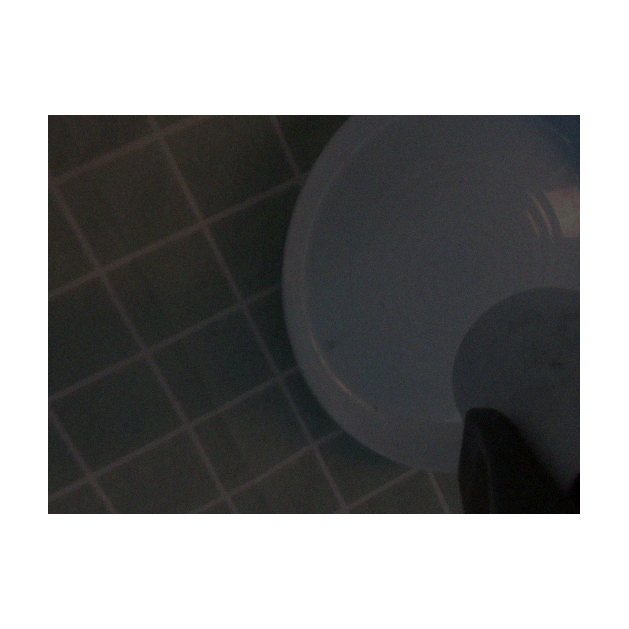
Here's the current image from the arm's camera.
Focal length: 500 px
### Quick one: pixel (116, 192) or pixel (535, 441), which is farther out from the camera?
pixel (116, 192)

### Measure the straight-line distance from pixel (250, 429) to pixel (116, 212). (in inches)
5.4 inches

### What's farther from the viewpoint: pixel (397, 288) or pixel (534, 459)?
pixel (397, 288)

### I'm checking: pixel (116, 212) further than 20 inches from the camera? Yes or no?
no

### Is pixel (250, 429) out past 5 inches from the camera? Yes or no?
yes

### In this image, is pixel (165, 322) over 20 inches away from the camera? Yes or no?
no

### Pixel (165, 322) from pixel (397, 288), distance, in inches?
4.9 inches

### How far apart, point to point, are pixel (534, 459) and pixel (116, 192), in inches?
9.3 inches

